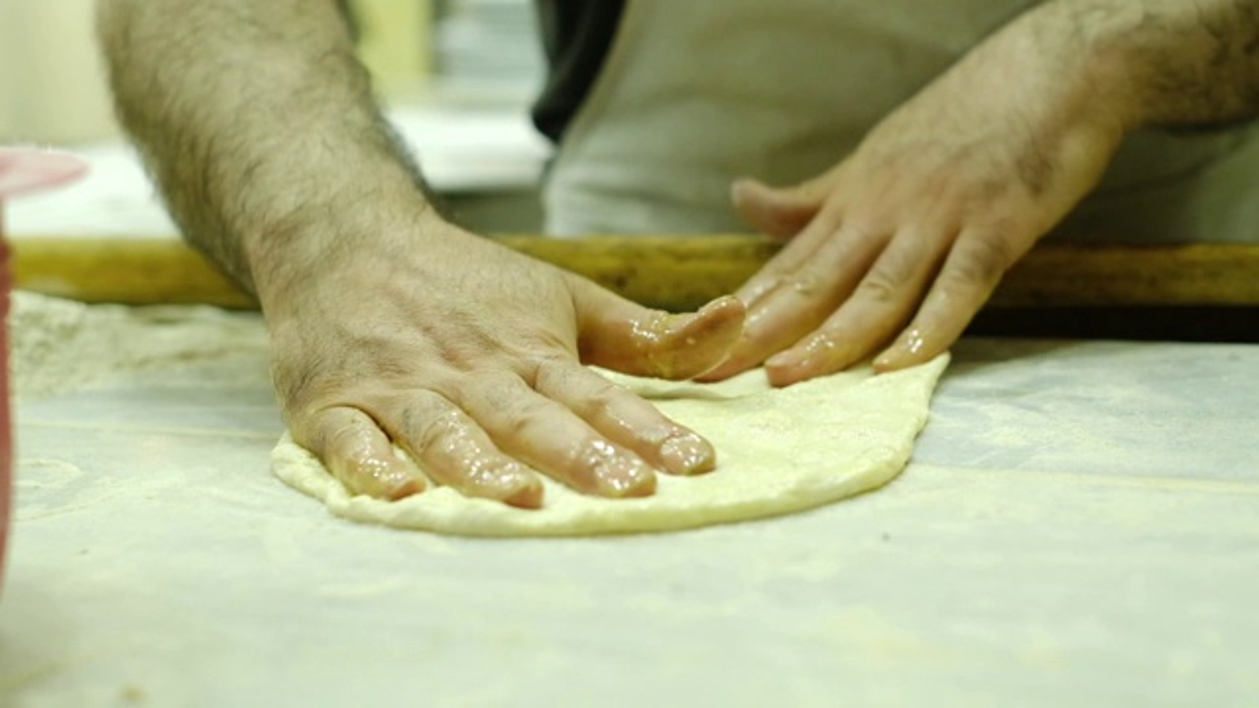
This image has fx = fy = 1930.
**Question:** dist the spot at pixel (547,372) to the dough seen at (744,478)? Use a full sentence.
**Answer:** From the spot at pixel (547,372) to the dough seen at (744,478) it is 3.1in.

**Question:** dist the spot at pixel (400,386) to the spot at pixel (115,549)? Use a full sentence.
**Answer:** From the spot at pixel (400,386) to the spot at pixel (115,549) it is 4.4in.

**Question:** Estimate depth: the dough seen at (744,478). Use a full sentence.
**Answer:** As far as I can tell, the dough seen at (744,478) is 23.6in from the camera.

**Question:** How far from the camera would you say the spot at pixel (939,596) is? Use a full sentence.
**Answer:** Measured from the camera, the spot at pixel (939,596) is 20.8in away.

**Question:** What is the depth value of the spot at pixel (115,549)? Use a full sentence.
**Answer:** Along the camera's viewing axis, the spot at pixel (115,549) is 22.5in out.

